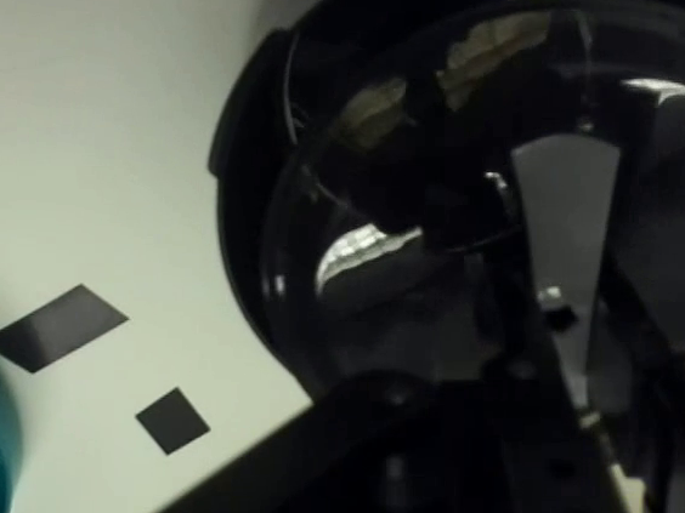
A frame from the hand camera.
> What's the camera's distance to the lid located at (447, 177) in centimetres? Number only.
16
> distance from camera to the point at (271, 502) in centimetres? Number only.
10
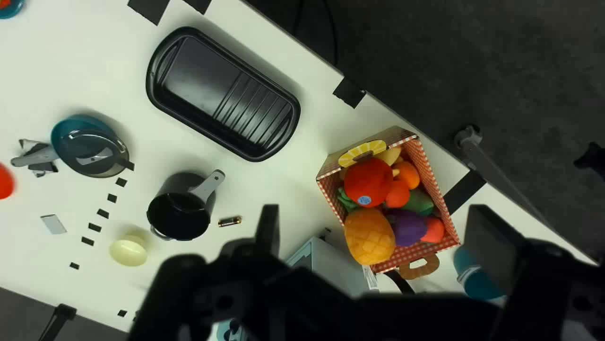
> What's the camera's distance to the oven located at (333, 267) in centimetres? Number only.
71
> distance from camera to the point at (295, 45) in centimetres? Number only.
56
